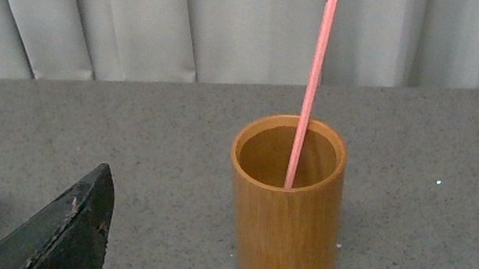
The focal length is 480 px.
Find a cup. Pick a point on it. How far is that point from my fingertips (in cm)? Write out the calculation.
Where the fingertips would meet: pixel (298, 176), depth ≈ 10.0 cm
Cup: pixel (286, 226), depth ≈ 32.3 cm
Forward = object depth - fingertip depth = 32.3 - 10.0 = 22.3 cm
Right of the fingertips ≈ 0.9 cm
Down from the fingertips ≈ 8.4 cm
Total distance = √(forward² + right² + down²) = √(22.3² + 0.9² + 8.4²) = 23.8 cm
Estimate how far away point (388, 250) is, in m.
0.42
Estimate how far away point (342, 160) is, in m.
0.33
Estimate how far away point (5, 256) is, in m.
0.07
